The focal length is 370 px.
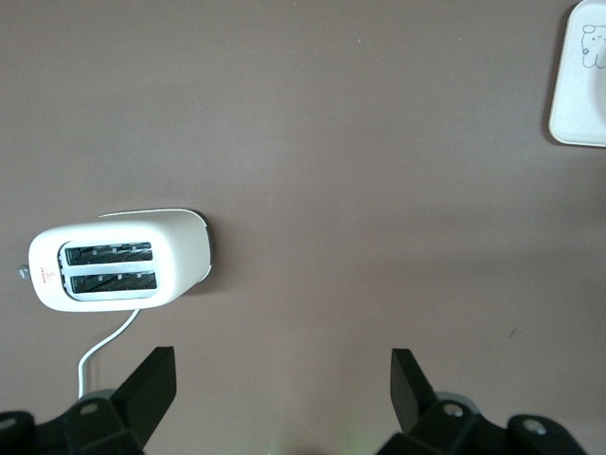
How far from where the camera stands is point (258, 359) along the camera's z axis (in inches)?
27.35

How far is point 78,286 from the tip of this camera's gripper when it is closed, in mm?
507

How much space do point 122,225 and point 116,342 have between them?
315mm

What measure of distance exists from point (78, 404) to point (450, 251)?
2.058 ft

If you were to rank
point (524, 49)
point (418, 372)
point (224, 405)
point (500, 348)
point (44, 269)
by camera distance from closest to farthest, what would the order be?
point (418, 372)
point (44, 269)
point (524, 49)
point (500, 348)
point (224, 405)

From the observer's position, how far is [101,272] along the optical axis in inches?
20.94

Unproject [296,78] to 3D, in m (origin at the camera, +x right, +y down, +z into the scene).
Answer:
(-0.015, -0.259, 0.619)

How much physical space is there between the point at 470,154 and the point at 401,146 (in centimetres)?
11.8

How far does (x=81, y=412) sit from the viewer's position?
10.3 centimetres

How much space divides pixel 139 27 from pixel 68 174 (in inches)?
11.48

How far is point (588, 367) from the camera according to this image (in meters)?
0.66

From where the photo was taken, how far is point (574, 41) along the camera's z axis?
581 mm

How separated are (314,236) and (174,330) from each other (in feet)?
1.06

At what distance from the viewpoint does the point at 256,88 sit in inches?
24.61

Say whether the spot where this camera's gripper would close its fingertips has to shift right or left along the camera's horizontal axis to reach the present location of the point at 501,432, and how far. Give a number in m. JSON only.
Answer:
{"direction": "right", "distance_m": 0.065}

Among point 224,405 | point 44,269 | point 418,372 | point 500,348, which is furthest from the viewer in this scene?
point 224,405

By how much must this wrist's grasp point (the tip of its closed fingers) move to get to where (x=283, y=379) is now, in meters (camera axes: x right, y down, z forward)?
(-0.032, 0.220, 0.533)

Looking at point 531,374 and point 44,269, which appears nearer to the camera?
point 44,269

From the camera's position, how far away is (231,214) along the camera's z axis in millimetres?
659

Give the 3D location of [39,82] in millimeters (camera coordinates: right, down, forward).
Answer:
(-473, -264, 646)

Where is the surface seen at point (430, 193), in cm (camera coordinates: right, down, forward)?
(21.5, -6.5, 63.3)

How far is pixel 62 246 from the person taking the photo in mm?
526

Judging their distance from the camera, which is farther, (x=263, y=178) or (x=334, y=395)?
(x=334, y=395)

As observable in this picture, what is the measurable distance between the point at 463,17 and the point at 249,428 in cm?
83.1

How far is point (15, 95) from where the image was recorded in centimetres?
65.1

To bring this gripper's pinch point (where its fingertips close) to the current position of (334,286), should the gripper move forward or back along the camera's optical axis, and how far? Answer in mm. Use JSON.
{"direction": "forward", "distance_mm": 502}

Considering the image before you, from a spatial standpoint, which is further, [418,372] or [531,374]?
[531,374]
